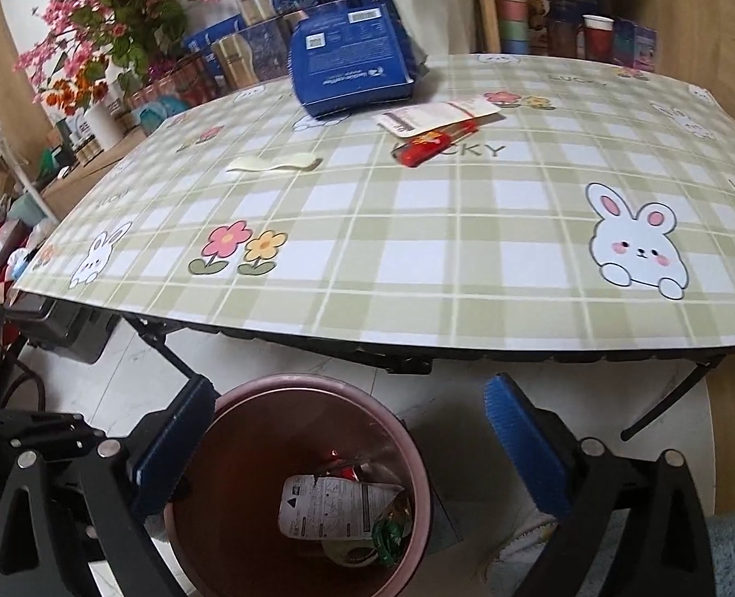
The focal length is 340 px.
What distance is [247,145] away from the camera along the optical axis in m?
0.349

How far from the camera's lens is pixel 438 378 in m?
0.652

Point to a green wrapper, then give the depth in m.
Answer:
[389, 530], 0.348 m

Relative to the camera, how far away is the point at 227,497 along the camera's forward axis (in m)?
0.338

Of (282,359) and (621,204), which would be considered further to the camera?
(282,359)

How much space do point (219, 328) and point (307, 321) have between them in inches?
2.25

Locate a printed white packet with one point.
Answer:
(328, 503)

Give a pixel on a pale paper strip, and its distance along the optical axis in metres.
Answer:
(273,163), 0.291 metres

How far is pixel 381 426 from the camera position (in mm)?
289

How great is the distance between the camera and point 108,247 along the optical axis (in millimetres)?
283

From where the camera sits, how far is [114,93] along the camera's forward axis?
872mm

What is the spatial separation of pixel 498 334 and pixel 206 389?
0.120m

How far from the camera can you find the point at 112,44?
60.6 cm

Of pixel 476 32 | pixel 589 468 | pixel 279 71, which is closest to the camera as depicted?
pixel 589 468

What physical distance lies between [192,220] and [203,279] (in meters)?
0.090

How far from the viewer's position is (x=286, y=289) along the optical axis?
0.185 meters

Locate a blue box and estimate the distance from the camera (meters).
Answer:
[351,63], 0.305 meters

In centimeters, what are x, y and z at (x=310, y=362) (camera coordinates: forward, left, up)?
(73.0, 12.5, -14.3)

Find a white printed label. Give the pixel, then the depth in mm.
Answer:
(433, 115), 264 mm

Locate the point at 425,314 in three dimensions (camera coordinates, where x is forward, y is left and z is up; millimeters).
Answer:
(157, -27, -7)

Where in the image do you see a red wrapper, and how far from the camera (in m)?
[427, 143], 0.240 m

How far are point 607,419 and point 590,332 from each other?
0.553m

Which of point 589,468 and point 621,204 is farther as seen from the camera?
point 621,204
